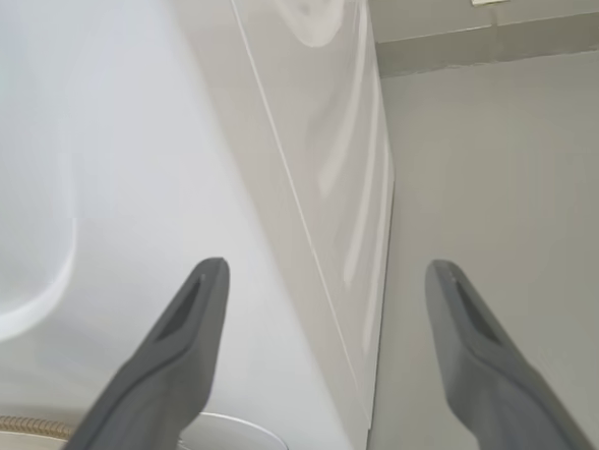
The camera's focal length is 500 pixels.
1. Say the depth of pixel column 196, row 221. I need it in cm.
24.0 centimeters
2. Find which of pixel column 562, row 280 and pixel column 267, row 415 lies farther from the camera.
Pixel column 562, row 280
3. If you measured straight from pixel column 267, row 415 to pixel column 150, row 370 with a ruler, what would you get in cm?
31.8 centimeters
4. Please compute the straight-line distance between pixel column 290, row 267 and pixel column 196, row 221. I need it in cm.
6.2 centimeters
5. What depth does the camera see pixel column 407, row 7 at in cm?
109.3 centimeters
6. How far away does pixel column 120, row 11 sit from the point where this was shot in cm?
17.6 centimeters
